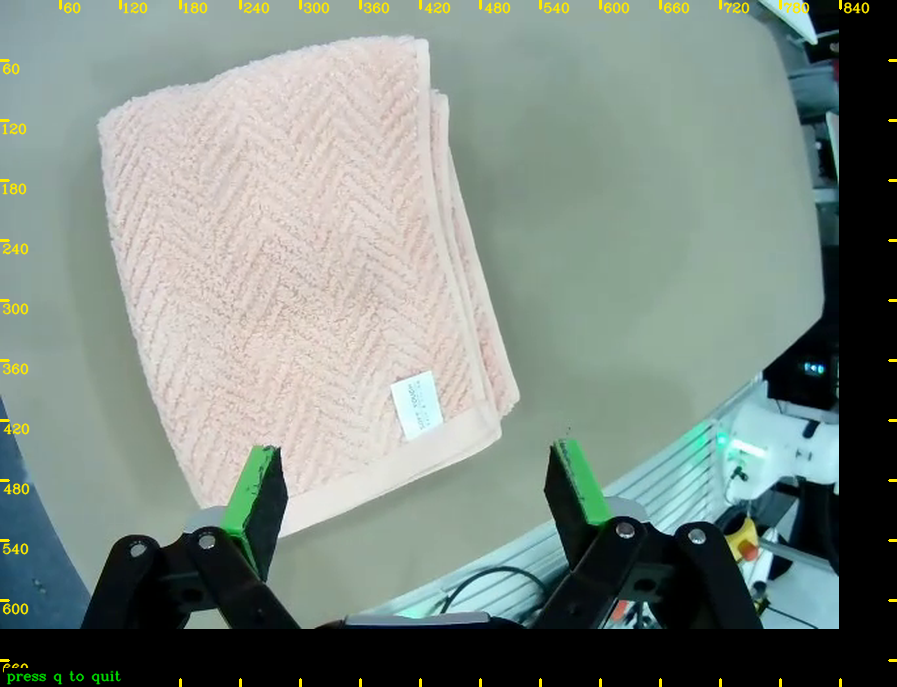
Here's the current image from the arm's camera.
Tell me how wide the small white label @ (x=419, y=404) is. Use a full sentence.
A grasp on the small white label @ (x=419, y=404) requires a jaw opening of about 26 millimetres.
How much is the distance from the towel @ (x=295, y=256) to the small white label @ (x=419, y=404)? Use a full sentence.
The real-world distance between the towel @ (x=295, y=256) and the small white label @ (x=419, y=404) is approximately 110 millimetres.
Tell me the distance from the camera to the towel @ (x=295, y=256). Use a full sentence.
Along the camera's viewing axis, the towel @ (x=295, y=256) is 240 millimetres out.
